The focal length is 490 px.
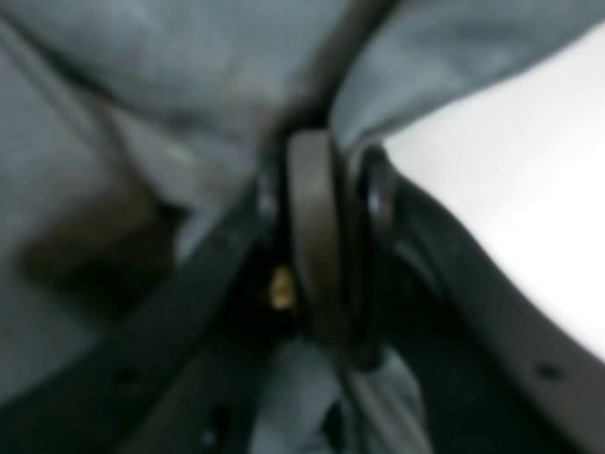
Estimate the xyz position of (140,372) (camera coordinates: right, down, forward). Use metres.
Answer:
(-0.019, 0.017, 0.060)

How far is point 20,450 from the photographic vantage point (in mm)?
51

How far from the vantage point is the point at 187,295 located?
73 millimetres

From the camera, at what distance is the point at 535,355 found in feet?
0.19

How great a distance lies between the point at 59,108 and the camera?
0.371ft

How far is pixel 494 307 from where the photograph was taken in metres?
0.06

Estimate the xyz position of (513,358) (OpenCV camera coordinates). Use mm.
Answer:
(25, 15, 56)

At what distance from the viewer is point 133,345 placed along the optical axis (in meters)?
0.06

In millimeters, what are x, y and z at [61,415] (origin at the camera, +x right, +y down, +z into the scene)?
(-25, 20, 55)

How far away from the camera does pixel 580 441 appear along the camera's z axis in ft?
0.15

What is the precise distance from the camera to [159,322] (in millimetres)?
68

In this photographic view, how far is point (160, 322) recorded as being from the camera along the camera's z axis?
68 millimetres
